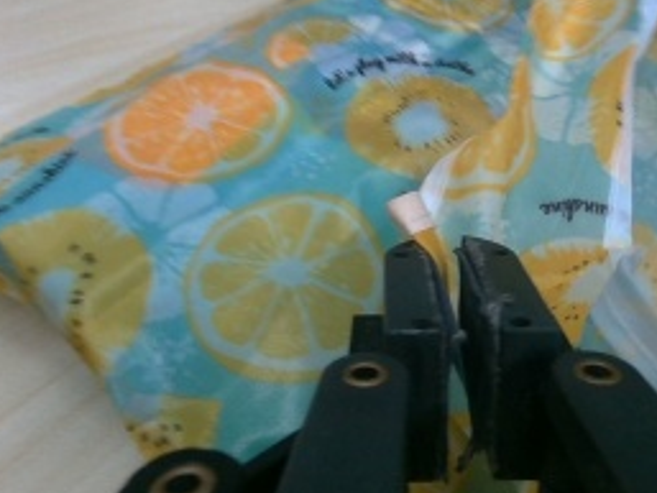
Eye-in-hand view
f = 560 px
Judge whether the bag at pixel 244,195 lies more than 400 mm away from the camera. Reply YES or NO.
NO
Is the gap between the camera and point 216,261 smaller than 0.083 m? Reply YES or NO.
NO
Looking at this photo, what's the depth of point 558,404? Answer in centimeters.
6.6 cm or so.
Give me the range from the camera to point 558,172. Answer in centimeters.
About 12.3 cm from the camera.
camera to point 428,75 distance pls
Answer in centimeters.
18.3 cm.
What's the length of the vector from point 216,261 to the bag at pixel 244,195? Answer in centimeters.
Around 2.4 cm, point to point.
